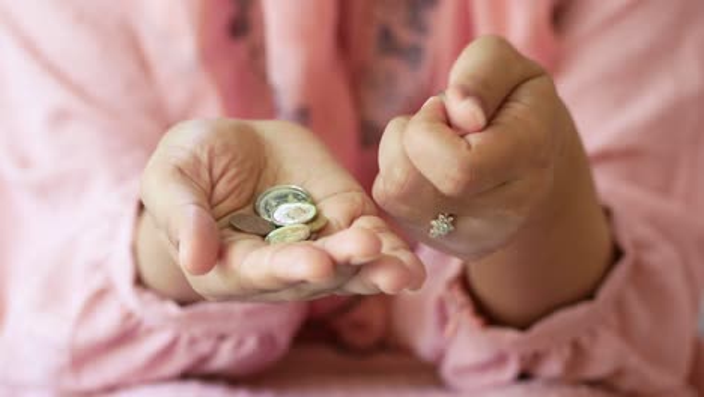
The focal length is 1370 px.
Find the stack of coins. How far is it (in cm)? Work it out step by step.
Position in the image: (282, 215)
Opposite edges: (230, 220), (321, 214)
Size in pixels = √((321 - 230)² + (220 - 214)²) = 91 px
Actual size ≈ 3.8 cm
Depth = focal length × actual size / size in pixels = 1370 × 3.8 / 91 = 57.2 cm
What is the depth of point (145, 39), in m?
0.82
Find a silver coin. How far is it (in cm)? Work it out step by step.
Position in the image: (280, 199)
Opposite edges: (254, 208), (306, 191)
Size in pixels = √((306 - 254)² + (208 - 191)²) = 55 px
Actual size ≈ 2.3 cm
Depth = focal length × actual size / size in pixels = 1370 × 2.3 / 55 = 57.3 cm
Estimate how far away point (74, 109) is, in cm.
80.5
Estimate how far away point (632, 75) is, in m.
0.83
